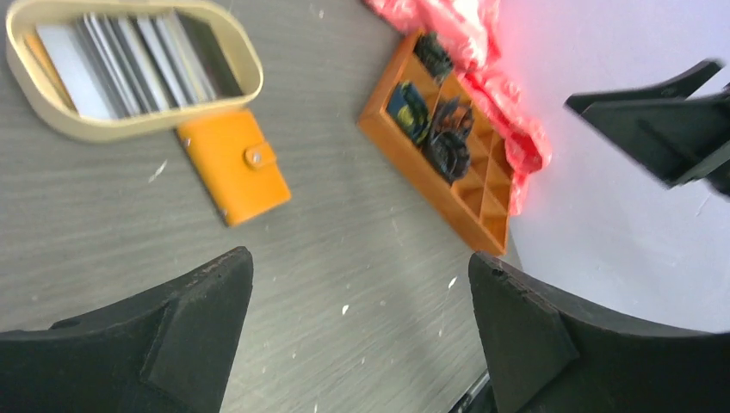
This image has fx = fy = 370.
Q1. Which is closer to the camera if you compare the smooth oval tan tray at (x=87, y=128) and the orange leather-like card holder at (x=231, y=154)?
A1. smooth oval tan tray

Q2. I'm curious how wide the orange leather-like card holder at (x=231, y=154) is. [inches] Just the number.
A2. 3.0

